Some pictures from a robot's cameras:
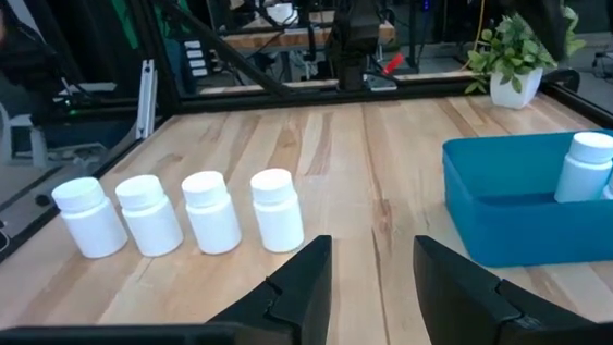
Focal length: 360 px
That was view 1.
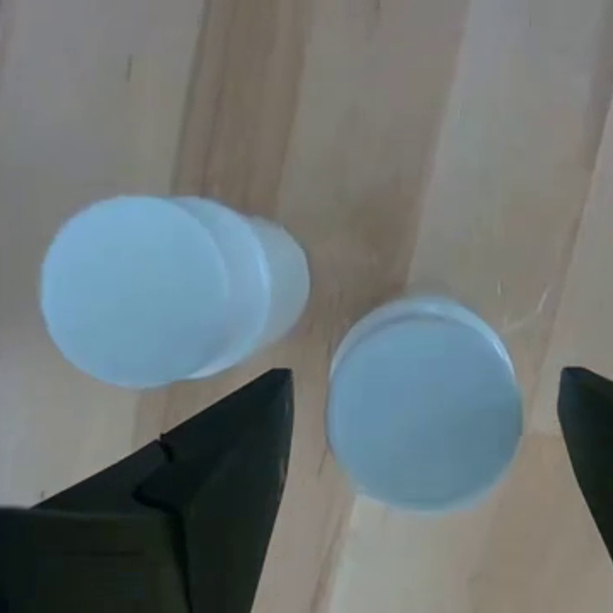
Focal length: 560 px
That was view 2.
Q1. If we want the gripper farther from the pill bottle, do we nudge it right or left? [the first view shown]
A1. right

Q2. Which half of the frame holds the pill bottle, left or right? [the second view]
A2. right

